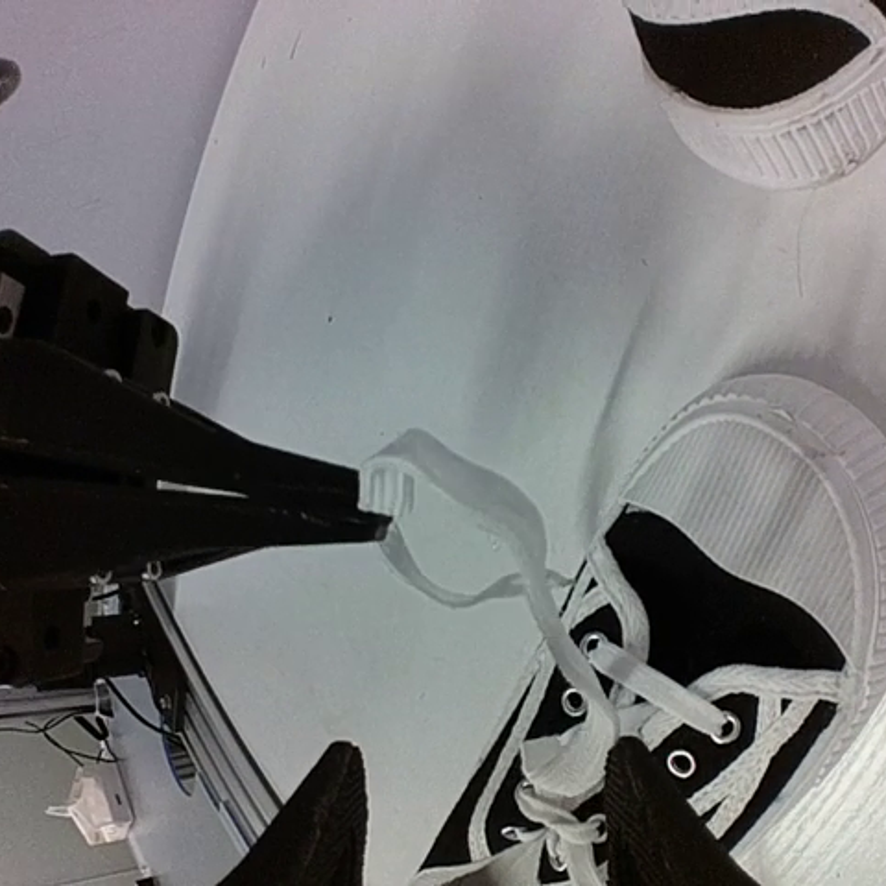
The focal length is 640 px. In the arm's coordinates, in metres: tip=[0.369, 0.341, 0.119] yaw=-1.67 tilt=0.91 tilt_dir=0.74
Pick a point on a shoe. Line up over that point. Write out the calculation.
Shoe: pixel (731, 626)
Going straight down, the gripper lands at: (701, 665)
Offset right in the picture ≈ 0.007 m
Offset up in the picture ≈ 0.010 m
Picture right, in the arm's axes = (cos(yaw), sin(yaw)) = (cos(-1.67), sin(-1.67)) = (-0.099, -0.995)
Picture up, in the arm's axes = (-sin(yaw), cos(yaw)) = (0.995, -0.099)
Move = offset right × picture right + offset up × picture up = 0.007 × (-0.099, -0.995) + 0.010 × (0.995, -0.099) = (0.009, -0.008) m
New position = tip + move = (0.369, 0.341) + (0.009, -0.008) = (0.378, 0.333) m
Distance to move = √(0.009² + (-0.008)²) = 0.012 m
Lined up to begin with (within 0.02 m)? 0.012 < 0.02, so yes
